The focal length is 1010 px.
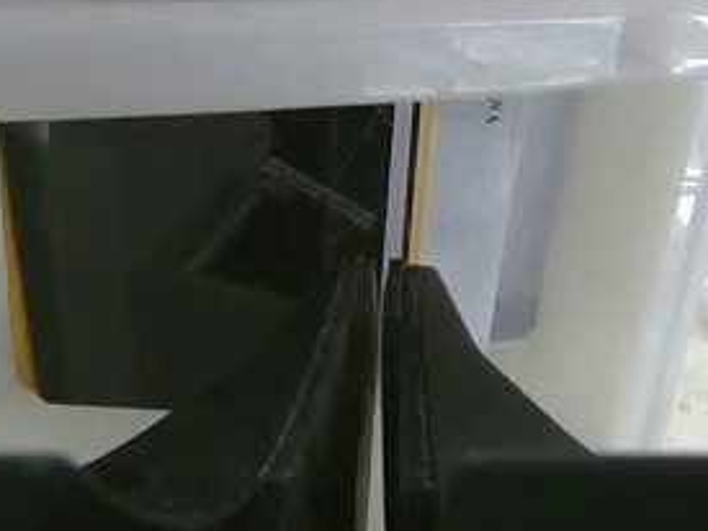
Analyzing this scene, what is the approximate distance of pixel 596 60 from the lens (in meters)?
0.111

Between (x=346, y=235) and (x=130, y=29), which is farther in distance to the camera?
(x=346, y=235)

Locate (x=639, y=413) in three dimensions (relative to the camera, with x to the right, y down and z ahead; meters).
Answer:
(0.069, 0.036, 0.245)

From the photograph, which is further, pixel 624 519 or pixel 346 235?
pixel 346 235

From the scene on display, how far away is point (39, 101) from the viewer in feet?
0.332

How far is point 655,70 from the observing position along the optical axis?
0.372ft

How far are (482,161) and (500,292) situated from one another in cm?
3.5

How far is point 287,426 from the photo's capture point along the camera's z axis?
3.59 inches

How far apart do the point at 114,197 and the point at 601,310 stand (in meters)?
0.113

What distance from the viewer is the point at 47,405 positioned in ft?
0.711

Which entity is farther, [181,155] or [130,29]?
[181,155]

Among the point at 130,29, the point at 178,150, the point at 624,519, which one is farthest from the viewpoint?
the point at 178,150

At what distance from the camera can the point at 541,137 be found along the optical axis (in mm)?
207

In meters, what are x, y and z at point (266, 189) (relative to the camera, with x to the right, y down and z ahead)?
(-0.016, -0.014, 0.191)

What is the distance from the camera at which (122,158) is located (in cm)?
18.2

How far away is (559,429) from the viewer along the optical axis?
3.53 inches

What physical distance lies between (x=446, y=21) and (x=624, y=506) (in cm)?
7.9

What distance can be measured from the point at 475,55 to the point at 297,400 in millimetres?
41

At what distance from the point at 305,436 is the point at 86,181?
0.355 ft

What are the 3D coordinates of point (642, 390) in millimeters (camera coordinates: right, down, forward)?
(69, 30, 242)

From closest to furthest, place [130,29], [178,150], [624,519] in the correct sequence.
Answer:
[624,519]
[130,29]
[178,150]

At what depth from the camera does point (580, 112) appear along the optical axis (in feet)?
0.679

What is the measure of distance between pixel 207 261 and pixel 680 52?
0.110 metres
